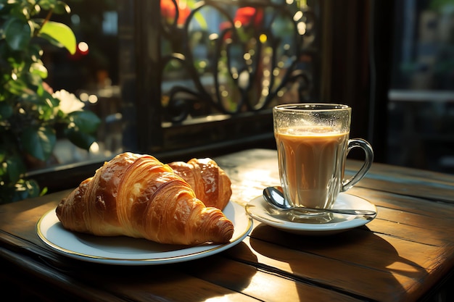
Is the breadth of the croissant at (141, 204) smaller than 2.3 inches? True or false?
False.

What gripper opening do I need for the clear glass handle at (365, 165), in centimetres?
About 2.9 centimetres.

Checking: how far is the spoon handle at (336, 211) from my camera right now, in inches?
About 30.2 inches.

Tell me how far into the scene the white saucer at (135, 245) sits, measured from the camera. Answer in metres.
About 0.720 metres.

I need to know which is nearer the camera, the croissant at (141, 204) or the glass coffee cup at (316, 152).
The croissant.

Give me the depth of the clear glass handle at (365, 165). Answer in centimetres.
About 83.1 centimetres.

